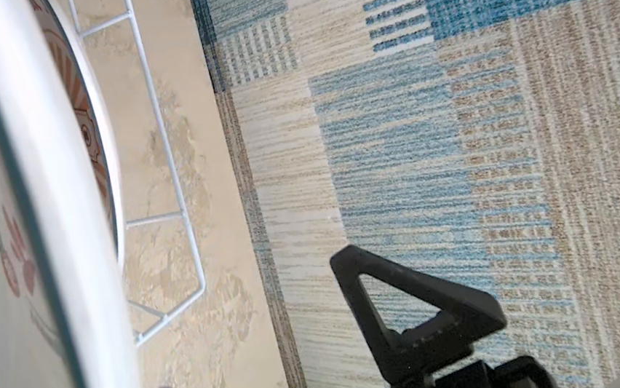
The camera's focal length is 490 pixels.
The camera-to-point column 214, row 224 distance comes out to 58.6 centimetres.
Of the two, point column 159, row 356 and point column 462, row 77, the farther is point column 462, row 77.
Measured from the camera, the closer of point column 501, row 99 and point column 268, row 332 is point column 501, row 99.
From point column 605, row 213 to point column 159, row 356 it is 43.7 centimetres.
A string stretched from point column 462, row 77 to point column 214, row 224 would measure 30.3 centimetres.
